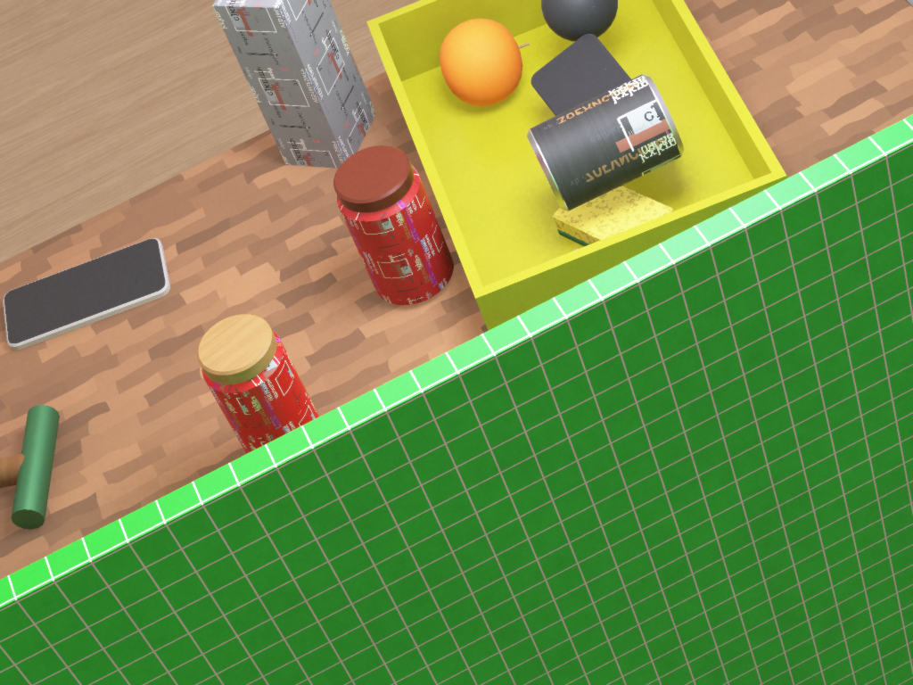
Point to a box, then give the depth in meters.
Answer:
(300, 77), 1.778 meters

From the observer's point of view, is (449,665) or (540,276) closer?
(449,665)

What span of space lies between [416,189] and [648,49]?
31.7 cm

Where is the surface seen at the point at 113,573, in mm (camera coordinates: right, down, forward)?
(-201, 136, 1205)

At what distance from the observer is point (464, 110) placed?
186.2 cm

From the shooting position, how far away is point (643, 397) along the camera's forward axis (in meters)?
1.29

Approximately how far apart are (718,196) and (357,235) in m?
0.29

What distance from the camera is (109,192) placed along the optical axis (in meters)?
3.19

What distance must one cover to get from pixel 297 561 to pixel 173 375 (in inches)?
20.39

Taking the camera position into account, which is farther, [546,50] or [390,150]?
[546,50]

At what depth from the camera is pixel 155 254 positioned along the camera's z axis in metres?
1.84

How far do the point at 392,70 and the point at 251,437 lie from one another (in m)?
0.40

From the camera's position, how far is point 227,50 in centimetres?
334.3

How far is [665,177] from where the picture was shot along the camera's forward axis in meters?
1.74

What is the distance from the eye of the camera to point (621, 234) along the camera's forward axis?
1606 mm

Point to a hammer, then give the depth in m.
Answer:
[32,467], 1.684 m

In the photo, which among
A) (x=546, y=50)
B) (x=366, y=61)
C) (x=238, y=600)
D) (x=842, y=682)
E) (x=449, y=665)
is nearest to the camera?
(x=238, y=600)

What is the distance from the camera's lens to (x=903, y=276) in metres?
1.31

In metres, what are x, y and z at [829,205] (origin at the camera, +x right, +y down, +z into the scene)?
(0.225, -0.082, 1.239)
